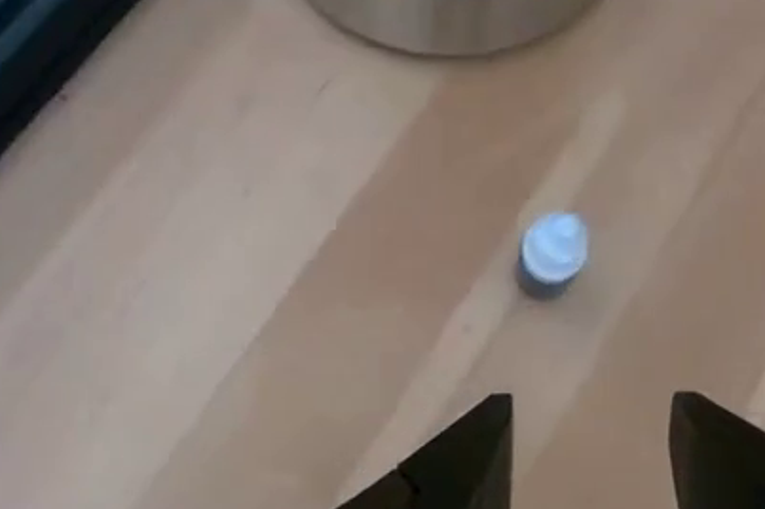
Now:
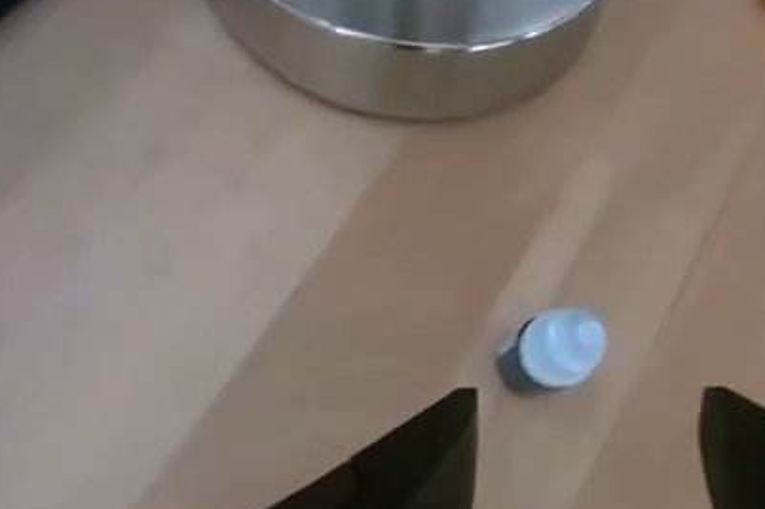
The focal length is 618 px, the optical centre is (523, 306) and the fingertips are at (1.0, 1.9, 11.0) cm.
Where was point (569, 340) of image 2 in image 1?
[553, 235]
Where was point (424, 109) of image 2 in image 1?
[463, 45]
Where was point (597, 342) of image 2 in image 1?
[574, 233]
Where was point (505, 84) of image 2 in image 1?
[536, 17]
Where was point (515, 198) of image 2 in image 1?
[538, 126]
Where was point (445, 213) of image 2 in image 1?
[477, 139]
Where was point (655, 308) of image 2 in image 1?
[660, 226]
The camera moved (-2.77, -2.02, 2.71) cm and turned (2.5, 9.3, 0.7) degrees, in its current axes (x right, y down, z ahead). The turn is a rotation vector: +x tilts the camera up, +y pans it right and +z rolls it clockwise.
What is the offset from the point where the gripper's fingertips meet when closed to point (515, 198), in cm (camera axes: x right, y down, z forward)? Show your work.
Match in image 1: (538, 126)
Lens distortion: small
Corrected for the turn = (538, 126) rotated by (-2.5, -9.3, -0.7) degrees = (435, 154)
Parallax in x = 435 - 515 = -80 px
Pixels from centre = 435 - 523 = -88 px
Depth = (focal length × move right - pixels from centre × move ahead) / parallax = (618 × (-2.77) - (-88) × 2.71) / (-80) = (-1711.86 - (-238.48)) / (-80) = -1473.38 / (-80) = 18.4 cm
Right of the camera = (x - centre x) × depth / focal length = (515 - 523) × 18.4 / 618 = -0.2 cm
Down from the camera = (y - centre y) × depth / focal length = (198 - 306) × 18.4 / 618 = -3.2 cm
From the fingertips = (right, down, depth) - fingertips = (-0.2, -3.2, 18.4) - (1.0, 1.9, 11.0) = (-1.2, -5.1, 7.4) cm
Would closing now pinch that exact spot? no
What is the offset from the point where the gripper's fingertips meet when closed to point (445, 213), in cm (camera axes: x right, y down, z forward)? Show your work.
Match in image 1: (477, 139)
Lens distortion: small
Corrected for the turn = (477, 139) rotated by (-2.5, -9.3, -0.7) degrees = (373, 165)
Parallax in x = 373 - 445 = -72 px
Pixels from centre = 373 - 523 = -150 px
Depth = (focal length × move right - pixels from centre × move ahead) / parallax = (618 × (-2.77) - (-150) × 2.71) / (-72) = (-1711.86 - (-406.5)) / (-72) = -1305.36 / (-72) = 18.1 cm
Right of the camera = (x - centre x) × depth / focal length = (445 - 523) × 18.1 / 618 = -2.3 cm
Down from the camera = (y - centre y) × depth / focal length = (213 - 306) × 18.1 / 618 = -2.7 cm
From the fingertips = (right, down, depth) - fingertips = (-2.3, -2.7, 18.1) - (1.0, 1.9, 11.0) = (-3.3, -4.6, 7.1) cm
Would closing now pinch that exact spot? no
